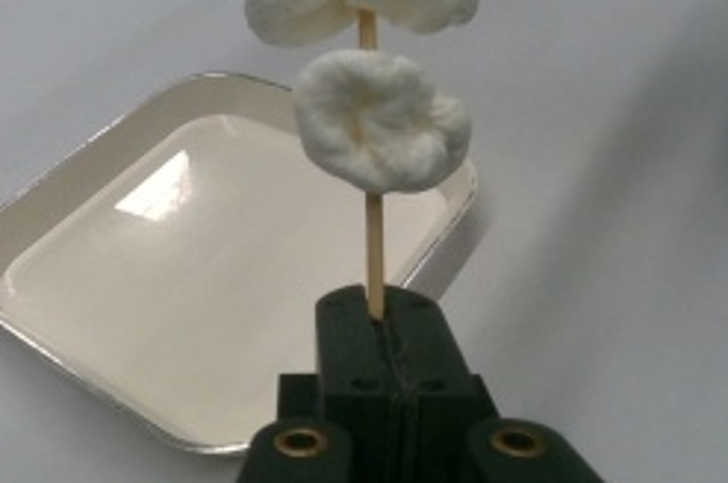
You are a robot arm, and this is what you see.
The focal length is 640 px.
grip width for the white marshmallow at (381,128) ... 19 mm.
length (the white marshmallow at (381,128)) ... 29 mm.
